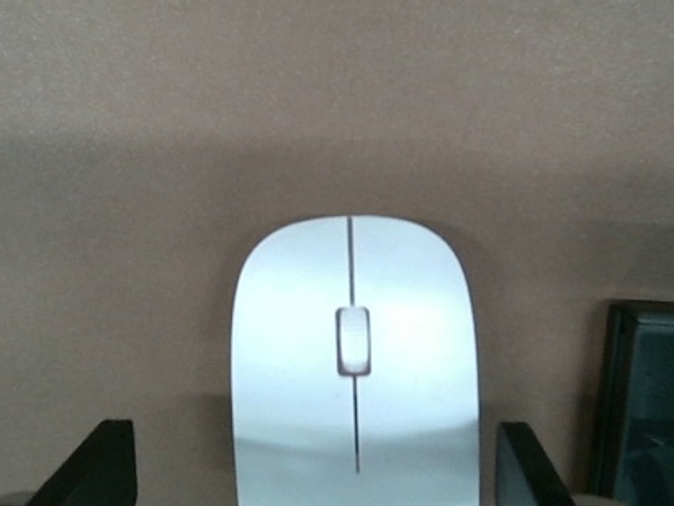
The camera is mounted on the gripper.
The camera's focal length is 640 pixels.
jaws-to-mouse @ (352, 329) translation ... 1.0 cm to the right, 4.1 cm up, 2.2 cm back.
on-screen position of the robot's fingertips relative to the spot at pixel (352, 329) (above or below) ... Below.
